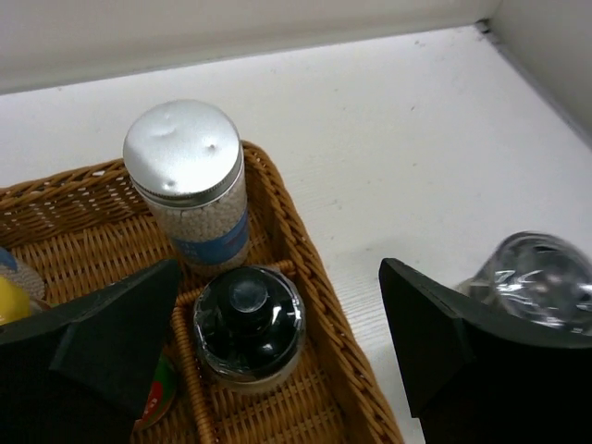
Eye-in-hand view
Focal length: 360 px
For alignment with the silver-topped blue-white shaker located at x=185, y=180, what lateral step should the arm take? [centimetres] left: 4.5 centimeters
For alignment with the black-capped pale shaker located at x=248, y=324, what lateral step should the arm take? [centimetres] left: 1.4 centimeters
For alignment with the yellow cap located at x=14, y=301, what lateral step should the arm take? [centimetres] left: 7.5 centimeters
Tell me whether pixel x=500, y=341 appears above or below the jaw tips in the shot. below
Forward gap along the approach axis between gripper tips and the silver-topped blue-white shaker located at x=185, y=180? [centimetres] about 4.5 centimeters
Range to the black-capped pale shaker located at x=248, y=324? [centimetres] about 16.4 centimeters
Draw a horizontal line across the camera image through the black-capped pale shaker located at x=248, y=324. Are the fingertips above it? yes
